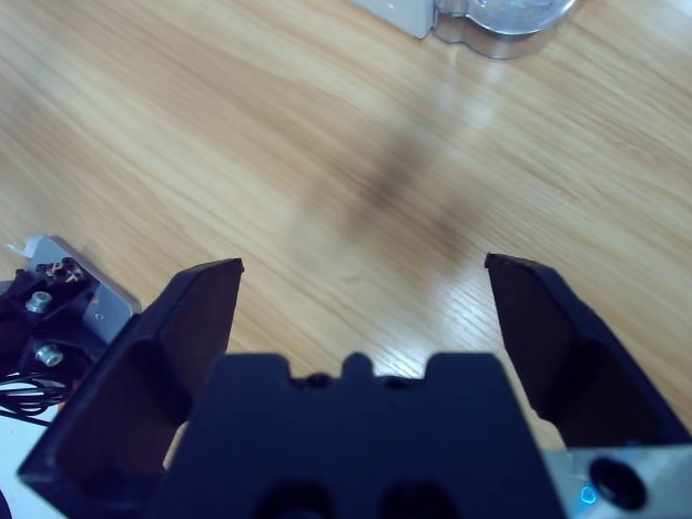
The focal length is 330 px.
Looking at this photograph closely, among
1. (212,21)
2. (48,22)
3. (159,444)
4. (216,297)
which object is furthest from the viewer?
(48,22)

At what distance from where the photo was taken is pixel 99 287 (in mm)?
267

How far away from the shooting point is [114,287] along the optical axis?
0.884 ft

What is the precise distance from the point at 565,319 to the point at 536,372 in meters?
0.02

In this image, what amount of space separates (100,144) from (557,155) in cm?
33.3

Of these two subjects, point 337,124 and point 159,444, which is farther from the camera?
point 337,124

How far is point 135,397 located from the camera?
69 mm

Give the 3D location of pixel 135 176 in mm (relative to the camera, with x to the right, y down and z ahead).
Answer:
(-163, -64, 264)

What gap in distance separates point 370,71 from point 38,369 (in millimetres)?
322

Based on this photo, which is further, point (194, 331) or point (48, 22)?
point (48, 22)

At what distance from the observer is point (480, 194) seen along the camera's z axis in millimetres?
208

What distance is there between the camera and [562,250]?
199 mm

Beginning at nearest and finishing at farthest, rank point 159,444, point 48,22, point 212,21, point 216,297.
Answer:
point 159,444, point 216,297, point 212,21, point 48,22

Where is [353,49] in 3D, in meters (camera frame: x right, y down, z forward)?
(0.005, -0.138, 0.224)

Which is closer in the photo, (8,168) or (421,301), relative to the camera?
(421,301)

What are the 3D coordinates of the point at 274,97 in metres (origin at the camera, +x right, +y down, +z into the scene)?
(-0.050, -0.113, 0.237)

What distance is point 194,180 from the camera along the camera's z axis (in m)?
0.25

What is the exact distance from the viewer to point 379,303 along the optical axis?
0.737 ft

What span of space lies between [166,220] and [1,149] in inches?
7.42

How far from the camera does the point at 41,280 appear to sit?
24.6 centimetres

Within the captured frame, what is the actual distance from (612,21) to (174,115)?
294mm

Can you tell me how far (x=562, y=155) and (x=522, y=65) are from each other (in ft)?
0.20

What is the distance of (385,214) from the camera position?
0.22 metres
